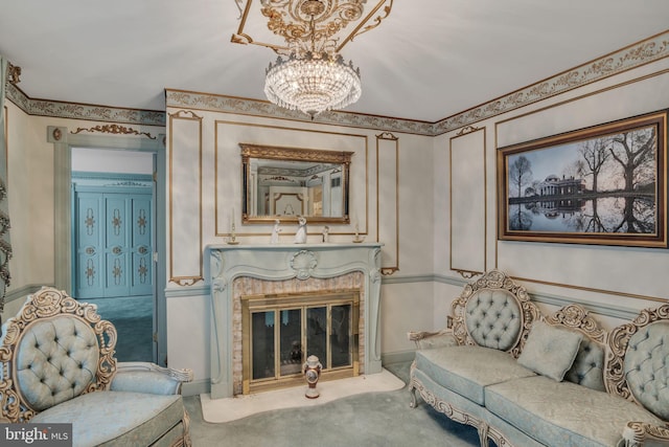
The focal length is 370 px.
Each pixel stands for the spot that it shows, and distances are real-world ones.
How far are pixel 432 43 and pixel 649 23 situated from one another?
123 centimetres

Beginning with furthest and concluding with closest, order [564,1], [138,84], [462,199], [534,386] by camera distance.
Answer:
[462,199]
[138,84]
[534,386]
[564,1]

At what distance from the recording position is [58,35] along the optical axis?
7.47ft

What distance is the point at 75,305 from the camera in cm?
238

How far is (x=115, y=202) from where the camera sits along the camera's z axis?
24.7 feet

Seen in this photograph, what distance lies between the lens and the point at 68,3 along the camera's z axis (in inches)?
76.7

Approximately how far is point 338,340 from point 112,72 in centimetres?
304

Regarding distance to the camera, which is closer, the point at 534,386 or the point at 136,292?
the point at 534,386

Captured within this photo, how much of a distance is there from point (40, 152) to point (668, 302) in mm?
5113

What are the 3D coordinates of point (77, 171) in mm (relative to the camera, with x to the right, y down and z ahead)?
(-4951, -1008, 7168)

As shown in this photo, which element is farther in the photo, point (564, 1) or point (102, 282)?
point (102, 282)

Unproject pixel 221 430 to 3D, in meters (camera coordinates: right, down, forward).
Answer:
(-0.83, 1.51, 2.71)

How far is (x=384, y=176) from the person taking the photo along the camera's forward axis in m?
4.08

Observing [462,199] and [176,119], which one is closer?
[176,119]

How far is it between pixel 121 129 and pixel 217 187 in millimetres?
1281

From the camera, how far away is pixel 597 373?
243 centimetres

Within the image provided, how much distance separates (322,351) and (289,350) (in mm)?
340

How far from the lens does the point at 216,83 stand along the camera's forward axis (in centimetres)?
310

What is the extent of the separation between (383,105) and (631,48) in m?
1.91

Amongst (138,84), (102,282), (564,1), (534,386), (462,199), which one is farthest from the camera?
(102,282)

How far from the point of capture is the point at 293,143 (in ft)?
12.3

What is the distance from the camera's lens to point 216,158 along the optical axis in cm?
345

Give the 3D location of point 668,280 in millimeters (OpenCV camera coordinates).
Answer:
(2089, 353, 2324)
